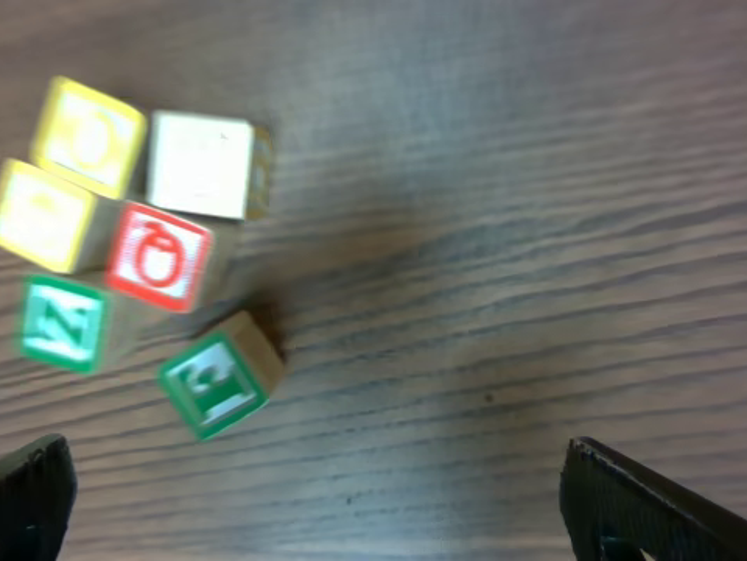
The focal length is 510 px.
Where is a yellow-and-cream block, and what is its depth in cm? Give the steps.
Position in the image: (92, 127)
Edge pixels: (72, 182), (107, 95)
Apparent size = sqrt((107 - 72)^2 + (182 - 95)^2) = 94 px
Physical size: about 3.1 cm
Distance from the camera = focal length * physical size / apparent size = 510 * 3.1 / 94 = 16.8 cm
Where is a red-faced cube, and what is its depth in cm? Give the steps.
Position in the image: (171, 250)
Edge pixels: (114, 246), (222, 271)
Apparent size = sqrt((222 - 114)^2 + (271 - 246)^2) = 111 px
Physical size: about 3.7 cm
Distance from the camera = focal length * physical size / apparent size = 510 * 3.7 / 111 = 17.0 cm
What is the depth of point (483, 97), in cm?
17.5
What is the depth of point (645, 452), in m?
0.185
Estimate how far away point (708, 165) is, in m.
0.168
